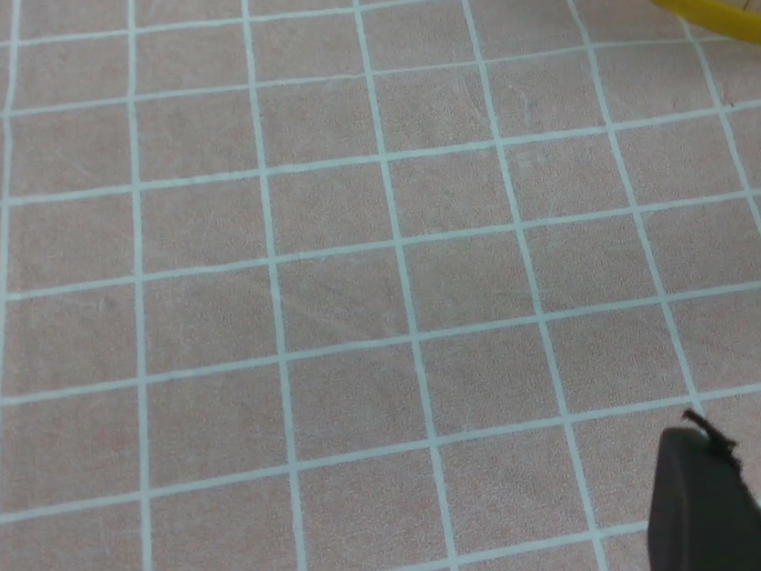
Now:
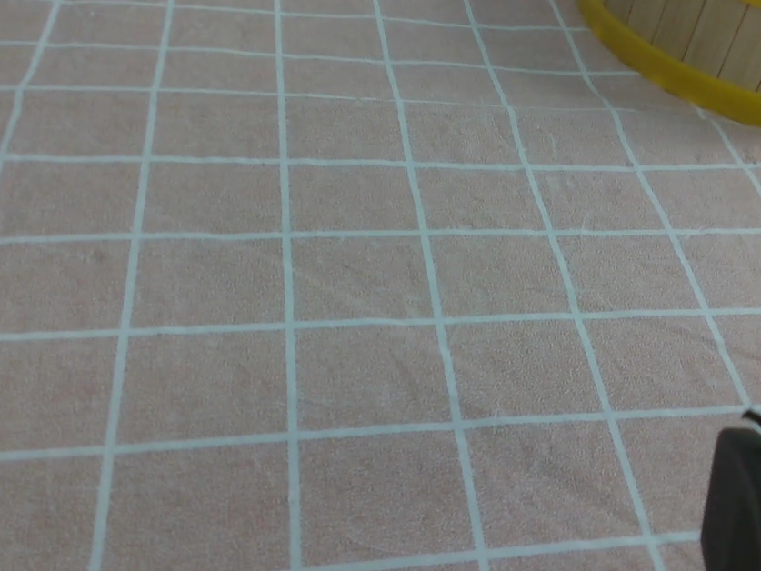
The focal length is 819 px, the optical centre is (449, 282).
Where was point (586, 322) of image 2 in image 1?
[549, 323]
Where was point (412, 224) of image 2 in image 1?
[386, 233]
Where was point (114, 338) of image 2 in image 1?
[134, 387]
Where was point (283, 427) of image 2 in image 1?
[284, 460]
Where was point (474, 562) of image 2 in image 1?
[446, 569]
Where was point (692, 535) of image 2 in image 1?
[631, 527]
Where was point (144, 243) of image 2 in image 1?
[146, 285]
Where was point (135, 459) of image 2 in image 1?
[166, 501]
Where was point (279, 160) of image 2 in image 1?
[258, 171]
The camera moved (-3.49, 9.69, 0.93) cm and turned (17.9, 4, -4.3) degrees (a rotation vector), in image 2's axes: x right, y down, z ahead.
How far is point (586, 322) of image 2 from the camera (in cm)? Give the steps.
In image 1: (549, 323)
Lens distortion: small
With the camera's turn undone = (549, 323) rotated by (-17.9, -4, 4.3) degrees = (482, 597)
Parallax in y = 597 − 322 = 275 px
Pixels from centre = 597 − 282 = 315 px
Depth = (focal length × move down − pixels from centre × move ahead) ÷ parallax = (819 × 9.69 − 315 × 0.93) ÷ 275 = (7936.11 − 292.95) ÷ 275 = 7643.16 ÷ 275 = 27.8 cm
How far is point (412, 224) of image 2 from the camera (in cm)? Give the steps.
In image 1: (386, 233)
Lens distortion: small
With the camera's turn undone = (386, 233) rotated by (-17.9, -4, 4.3) degrees = (319, 487)
Parallax in y = 487 − 224 = 263 px
Pixels from centre = 487 − 282 = 205 px
Depth = (focal length × move down − pixels from centre × move ahead) ÷ parallax = (819 × 9.69 − 205 × 0.93) ÷ 263 = (7936.11 − 190.65) ÷ 263 = 7745.46 ÷ 263 = 29.5 cm
